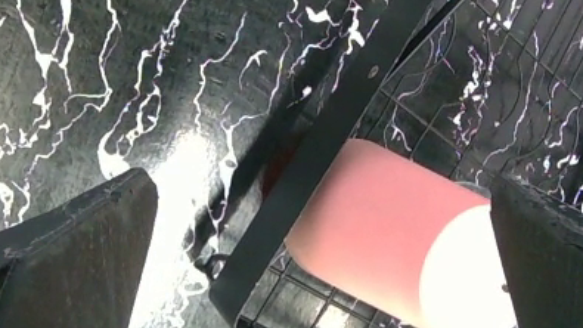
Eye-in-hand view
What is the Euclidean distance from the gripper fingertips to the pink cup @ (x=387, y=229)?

11.3 centimetres

